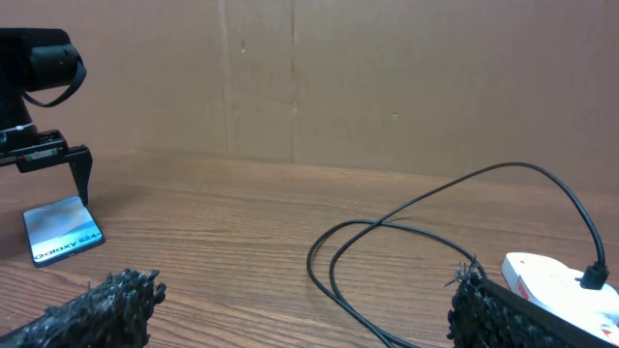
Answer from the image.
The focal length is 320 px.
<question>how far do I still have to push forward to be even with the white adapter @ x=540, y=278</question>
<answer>Roughly 15.1 centimetres.</answer>
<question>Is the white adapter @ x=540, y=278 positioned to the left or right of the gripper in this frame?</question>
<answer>Right.</answer>
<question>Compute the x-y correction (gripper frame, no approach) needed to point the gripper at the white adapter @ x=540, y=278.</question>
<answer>21.5 centimetres right / 13.8 centimetres down.</answer>
